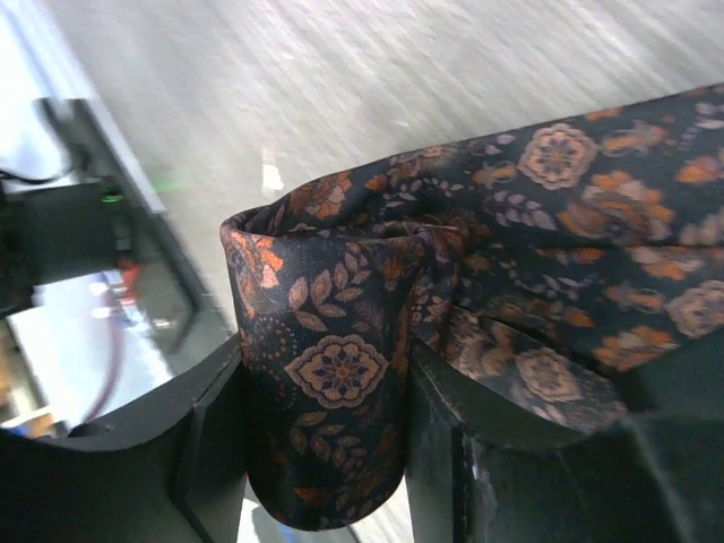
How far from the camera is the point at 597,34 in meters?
0.124

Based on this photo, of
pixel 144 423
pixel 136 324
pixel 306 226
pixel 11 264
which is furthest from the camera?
pixel 136 324

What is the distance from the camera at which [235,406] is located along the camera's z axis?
102 mm

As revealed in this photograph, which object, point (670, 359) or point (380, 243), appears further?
point (670, 359)

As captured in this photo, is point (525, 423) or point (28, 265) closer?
point (525, 423)

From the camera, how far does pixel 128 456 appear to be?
50mm

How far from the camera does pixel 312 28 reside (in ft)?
0.606

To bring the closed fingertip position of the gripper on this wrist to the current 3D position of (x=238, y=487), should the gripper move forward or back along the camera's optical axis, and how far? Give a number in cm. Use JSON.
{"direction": "back", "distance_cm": 4.4}

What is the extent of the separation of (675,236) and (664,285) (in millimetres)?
12

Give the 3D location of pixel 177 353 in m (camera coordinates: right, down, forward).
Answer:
(-0.126, 0.056, 0.326)

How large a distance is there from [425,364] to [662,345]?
60 mm

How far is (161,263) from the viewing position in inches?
11.94

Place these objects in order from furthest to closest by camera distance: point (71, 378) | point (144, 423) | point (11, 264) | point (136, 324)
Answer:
point (71, 378) > point (136, 324) > point (11, 264) > point (144, 423)

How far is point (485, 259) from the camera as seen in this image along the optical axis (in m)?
0.146

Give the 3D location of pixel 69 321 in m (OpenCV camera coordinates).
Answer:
(-0.305, 0.052, 0.490)

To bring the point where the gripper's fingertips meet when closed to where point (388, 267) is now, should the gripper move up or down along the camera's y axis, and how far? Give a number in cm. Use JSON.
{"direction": "up", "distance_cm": 2.1}

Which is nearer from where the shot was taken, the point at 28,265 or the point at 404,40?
the point at 404,40

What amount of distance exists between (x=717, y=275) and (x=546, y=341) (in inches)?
1.68

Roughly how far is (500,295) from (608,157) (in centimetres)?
4.6

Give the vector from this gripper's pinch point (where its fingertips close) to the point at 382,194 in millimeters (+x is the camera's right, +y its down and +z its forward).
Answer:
(18, -43, 2)

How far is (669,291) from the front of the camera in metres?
0.118

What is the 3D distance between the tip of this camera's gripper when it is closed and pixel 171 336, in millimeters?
207

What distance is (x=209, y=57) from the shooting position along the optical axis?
0.231m

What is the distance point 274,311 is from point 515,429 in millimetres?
48

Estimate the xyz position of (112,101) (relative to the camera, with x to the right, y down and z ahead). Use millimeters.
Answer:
(-164, -112, 312)

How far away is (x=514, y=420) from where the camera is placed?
0.077m

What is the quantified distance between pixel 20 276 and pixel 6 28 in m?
0.282
